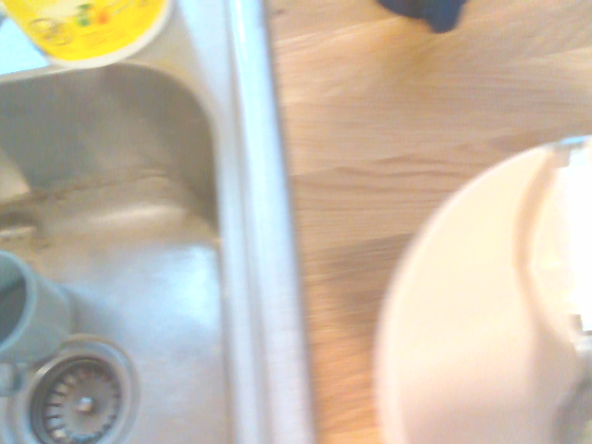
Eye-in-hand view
### I need to know if the point at (399,92) is closer than 0.5 m to the camera. Answer yes or no.
yes

### If I drew a straight line from the point at (309,302) to the point at (338,243), how long would it be?
0.038 m

### Identify whichever of the point at (379,251) and the point at (313,34) lies farther from the camera.
the point at (313,34)

### From the viewpoint of this shot, is the point at (332,120) under 0.5 m away? Answer yes or no.
yes

### What's the camera's distance to the point at (309,302)?
0.312 m

### Tell me the distance between the camera and the point at (296,261).
0.318 m

